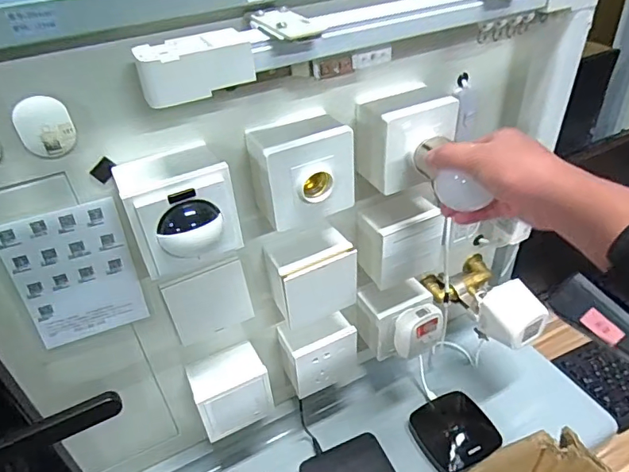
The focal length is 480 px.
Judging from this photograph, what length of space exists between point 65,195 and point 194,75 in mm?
164

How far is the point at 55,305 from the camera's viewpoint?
454mm

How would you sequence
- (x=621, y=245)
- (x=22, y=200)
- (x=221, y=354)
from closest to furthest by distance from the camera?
(x=621, y=245) → (x=22, y=200) → (x=221, y=354)

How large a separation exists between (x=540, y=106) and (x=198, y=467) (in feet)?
2.112

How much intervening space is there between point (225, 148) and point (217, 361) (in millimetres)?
270

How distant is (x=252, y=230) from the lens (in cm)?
52.1

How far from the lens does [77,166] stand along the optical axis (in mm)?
395

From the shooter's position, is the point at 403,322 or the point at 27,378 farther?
the point at 403,322

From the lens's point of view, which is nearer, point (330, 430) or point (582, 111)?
point (330, 430)

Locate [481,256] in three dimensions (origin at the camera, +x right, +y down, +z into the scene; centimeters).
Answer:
(26.5, 3.2, 75.9)

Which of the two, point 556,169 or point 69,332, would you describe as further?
point 69,332

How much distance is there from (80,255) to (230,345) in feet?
0.759

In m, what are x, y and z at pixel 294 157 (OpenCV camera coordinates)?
(-0.018, -0.069, 0.424)

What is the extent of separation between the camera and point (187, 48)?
33.5 centimetres

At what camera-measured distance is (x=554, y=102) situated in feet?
1.772

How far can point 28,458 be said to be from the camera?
1.682ft

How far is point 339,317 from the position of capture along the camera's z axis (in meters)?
0.620

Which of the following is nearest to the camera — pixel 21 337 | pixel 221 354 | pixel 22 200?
pixel 22 200

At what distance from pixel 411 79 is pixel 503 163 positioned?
0.172 m

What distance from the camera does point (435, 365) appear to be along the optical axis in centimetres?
79.0

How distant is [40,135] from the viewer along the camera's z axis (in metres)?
0.358

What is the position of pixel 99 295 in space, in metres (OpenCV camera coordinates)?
(-0.211, 0.058, 0.471)

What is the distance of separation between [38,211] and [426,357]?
0.613 metres
